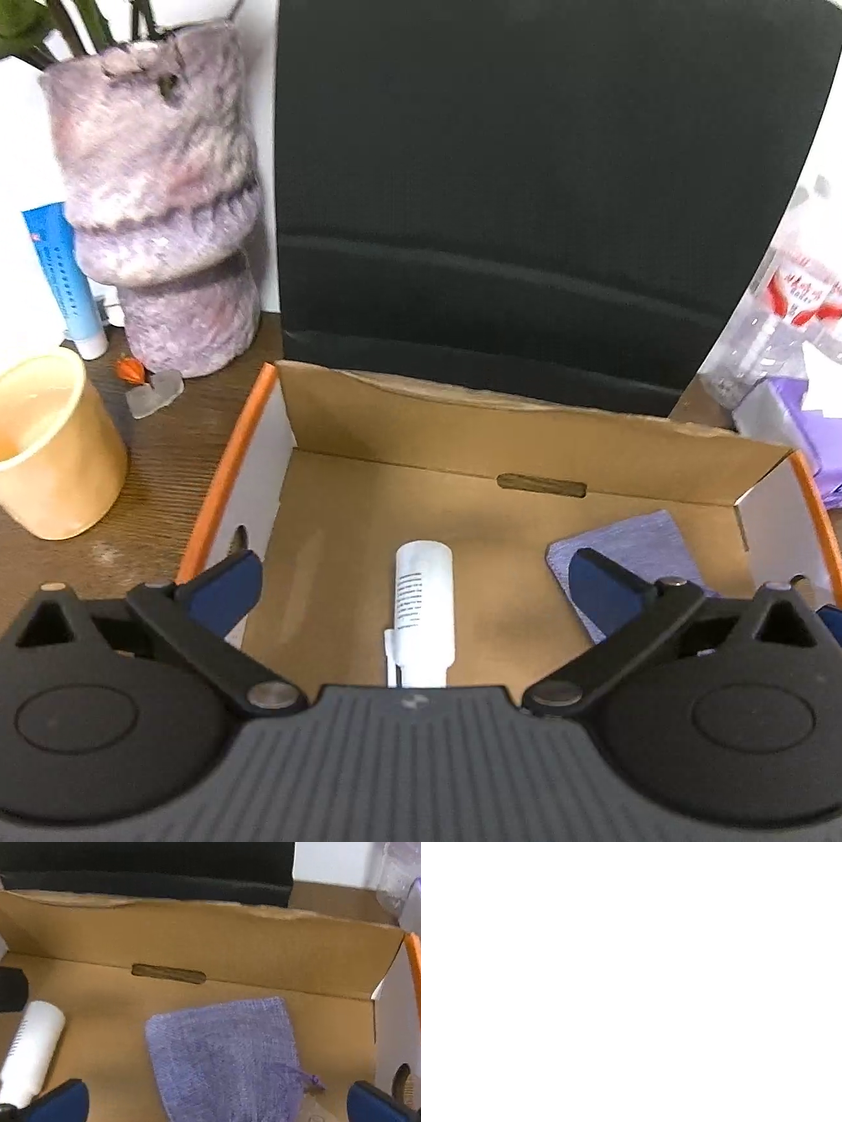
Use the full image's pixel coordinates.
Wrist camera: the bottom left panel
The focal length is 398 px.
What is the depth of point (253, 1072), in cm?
22.4
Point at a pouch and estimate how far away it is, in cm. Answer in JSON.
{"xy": [227, 1085], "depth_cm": 22.0}
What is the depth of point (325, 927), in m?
0.24
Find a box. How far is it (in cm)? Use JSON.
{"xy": [406, 1011], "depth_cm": 21.3}
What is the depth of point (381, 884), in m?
0.34
